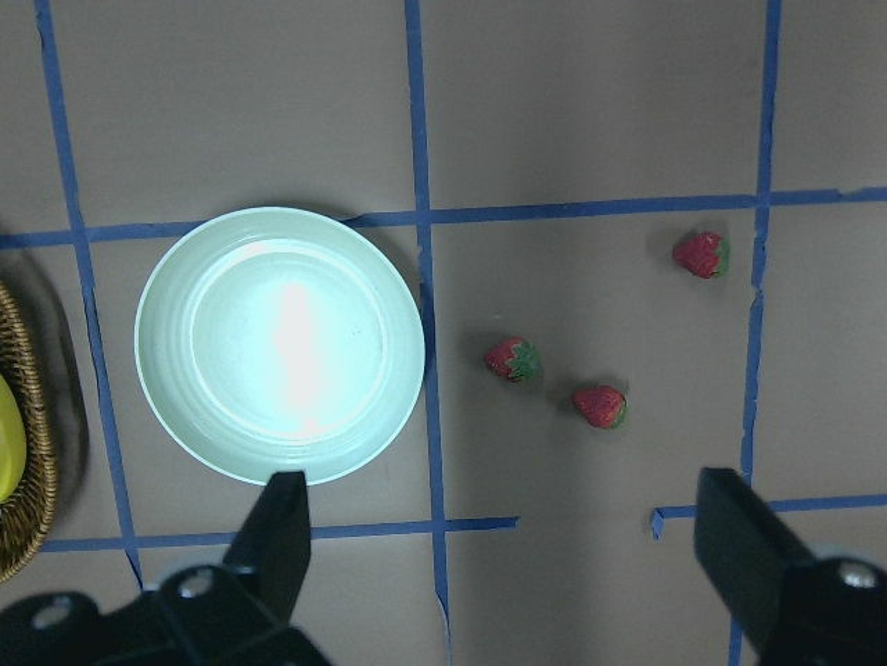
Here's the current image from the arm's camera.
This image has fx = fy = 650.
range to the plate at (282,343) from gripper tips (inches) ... 13
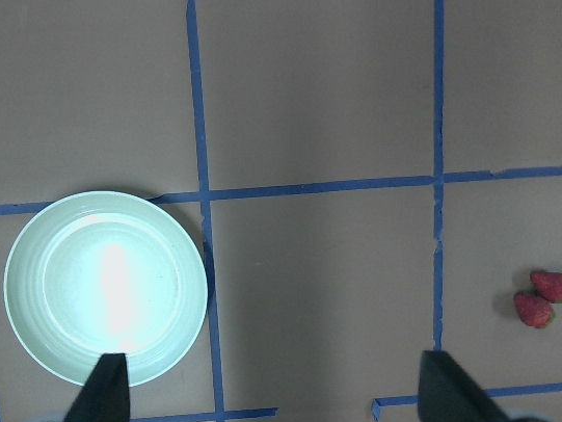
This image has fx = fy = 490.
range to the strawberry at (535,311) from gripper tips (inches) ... 18
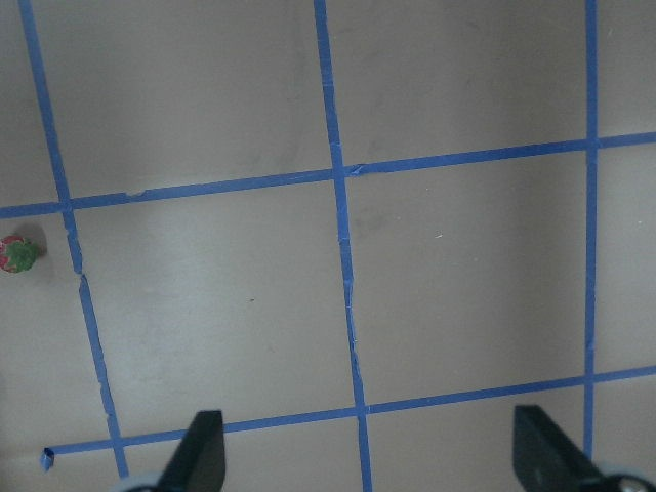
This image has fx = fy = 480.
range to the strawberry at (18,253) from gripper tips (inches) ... 15
